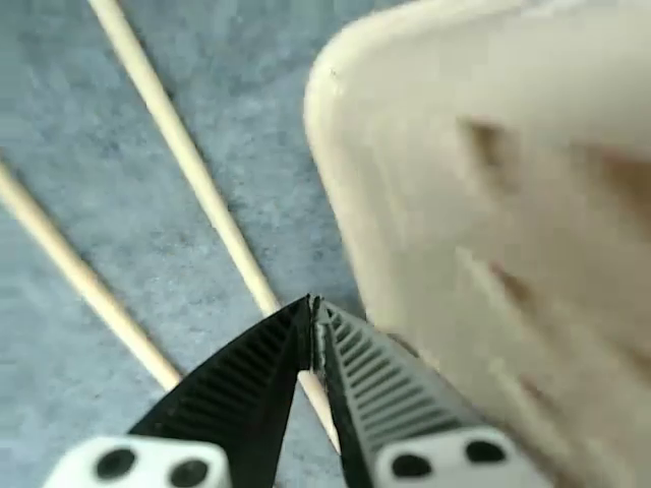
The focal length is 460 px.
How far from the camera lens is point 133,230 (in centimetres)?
12.9

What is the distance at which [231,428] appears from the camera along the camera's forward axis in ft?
0.280

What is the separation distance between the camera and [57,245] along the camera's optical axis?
0.132m

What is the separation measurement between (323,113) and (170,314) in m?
0.078

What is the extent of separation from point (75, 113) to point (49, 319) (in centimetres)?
6.9

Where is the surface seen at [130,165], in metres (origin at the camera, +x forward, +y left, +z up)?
(0.120, 0.050, 0.020)

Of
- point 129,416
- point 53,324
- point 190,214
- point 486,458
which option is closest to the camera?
point 486,458

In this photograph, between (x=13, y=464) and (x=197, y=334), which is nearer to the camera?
(x=197, y=334)

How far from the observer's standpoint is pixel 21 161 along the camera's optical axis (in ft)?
0.395

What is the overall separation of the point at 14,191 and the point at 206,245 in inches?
2.07

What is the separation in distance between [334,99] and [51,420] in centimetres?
15.5

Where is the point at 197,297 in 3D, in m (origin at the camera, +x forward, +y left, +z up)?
(0.139, 0.038, -0.016)

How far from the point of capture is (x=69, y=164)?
0.120 metres

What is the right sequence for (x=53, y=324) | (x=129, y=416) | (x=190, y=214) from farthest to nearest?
(x=129, y=416), (x=53, y=324), (x=190, y=214)

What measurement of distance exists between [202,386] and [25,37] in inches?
3.56

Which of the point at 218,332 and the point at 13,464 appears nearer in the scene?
the point at 218,332

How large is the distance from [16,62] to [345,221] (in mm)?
89

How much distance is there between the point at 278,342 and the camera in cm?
11.1

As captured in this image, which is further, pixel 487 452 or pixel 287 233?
pixel 287 233

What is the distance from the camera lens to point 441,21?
0.328 feet

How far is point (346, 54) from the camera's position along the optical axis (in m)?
0.105

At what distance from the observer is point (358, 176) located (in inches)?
4.62

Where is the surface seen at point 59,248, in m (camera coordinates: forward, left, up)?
(0.132, 0.076, -0.001)
